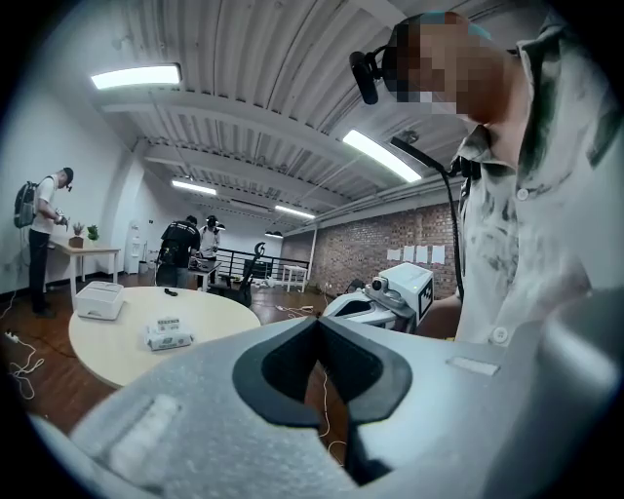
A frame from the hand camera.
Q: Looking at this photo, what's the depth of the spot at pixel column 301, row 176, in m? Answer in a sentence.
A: Seen from the camera, the spot at pixel column 301, row 176 lies at a depth of 3.35 meters.
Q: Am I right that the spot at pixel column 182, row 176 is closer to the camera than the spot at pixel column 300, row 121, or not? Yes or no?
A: no
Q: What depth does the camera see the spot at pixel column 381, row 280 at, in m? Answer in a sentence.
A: The distance from the camera to the spot at pixel column 381, row 280 is 0.23 meters.
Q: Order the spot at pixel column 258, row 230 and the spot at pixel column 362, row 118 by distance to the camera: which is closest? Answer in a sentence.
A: Between the spot at pixel column 258, row 230 and the spot at pixel column 362, row 118, the one that comes first in depth is the spot at pixel column 362, row 118.
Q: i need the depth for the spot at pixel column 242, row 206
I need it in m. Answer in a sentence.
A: The depth of the spot at pixel column 242, row 206 is 4.77 meters.
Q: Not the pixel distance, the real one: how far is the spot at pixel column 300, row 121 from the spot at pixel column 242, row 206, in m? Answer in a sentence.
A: Going straight from the spot at pixel column 300, row 121 to the spot at pixel column 242, row 206 covers 3.85 meters.
